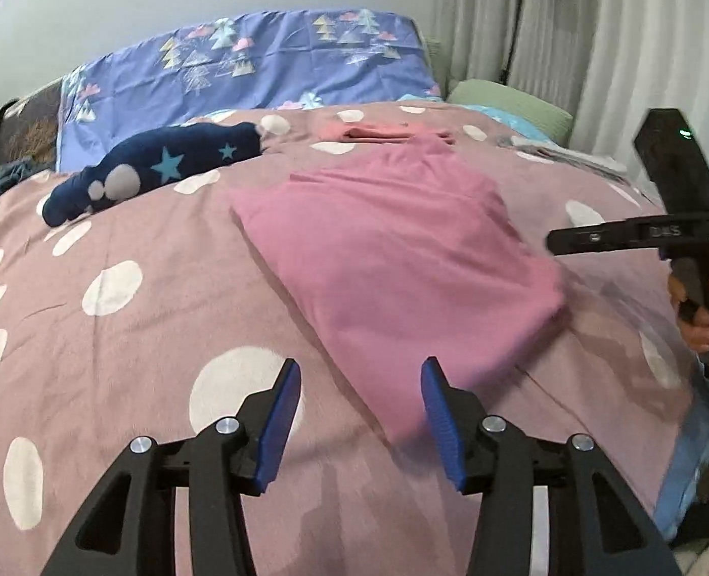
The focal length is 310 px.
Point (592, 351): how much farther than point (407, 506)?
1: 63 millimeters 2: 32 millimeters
1

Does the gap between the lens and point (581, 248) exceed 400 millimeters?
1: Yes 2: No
2

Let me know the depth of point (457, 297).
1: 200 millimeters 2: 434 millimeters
1

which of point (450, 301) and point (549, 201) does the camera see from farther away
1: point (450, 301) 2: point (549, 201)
2

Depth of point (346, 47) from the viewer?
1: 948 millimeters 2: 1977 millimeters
1

